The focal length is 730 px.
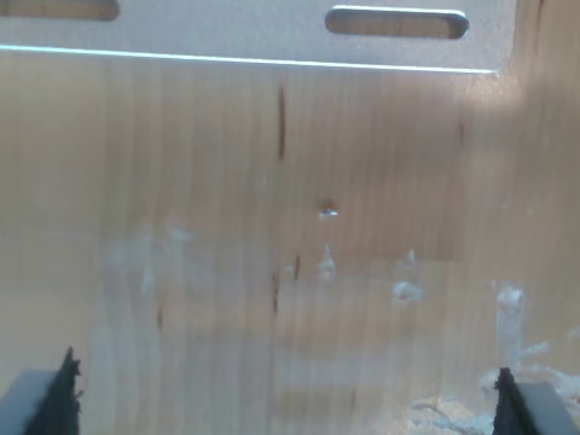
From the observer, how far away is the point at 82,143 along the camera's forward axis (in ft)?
0.55

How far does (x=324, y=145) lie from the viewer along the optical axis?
16.7cm

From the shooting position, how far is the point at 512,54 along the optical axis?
6.48 inches

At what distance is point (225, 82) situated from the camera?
0.541 ft

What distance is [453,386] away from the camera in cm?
17.6

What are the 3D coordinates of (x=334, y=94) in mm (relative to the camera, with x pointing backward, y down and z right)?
(-165, -28, 10)

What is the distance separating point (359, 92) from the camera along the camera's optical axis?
16.5cm

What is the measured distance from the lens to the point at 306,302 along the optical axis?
0.566 ft

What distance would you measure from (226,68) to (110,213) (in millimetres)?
43

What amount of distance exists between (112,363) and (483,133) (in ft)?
0.33

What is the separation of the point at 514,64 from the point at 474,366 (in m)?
0.07

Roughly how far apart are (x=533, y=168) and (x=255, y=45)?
0.226ft

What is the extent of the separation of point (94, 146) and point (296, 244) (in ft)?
0.17

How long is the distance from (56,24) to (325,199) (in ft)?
0.23

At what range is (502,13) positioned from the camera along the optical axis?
0.518ft

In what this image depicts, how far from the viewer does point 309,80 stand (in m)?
0.17

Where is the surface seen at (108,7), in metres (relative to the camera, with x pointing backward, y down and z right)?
(-0.159, -0.045, -0.039)

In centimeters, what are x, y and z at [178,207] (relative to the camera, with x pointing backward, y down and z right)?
(-16.9, -0.2, -2.6)
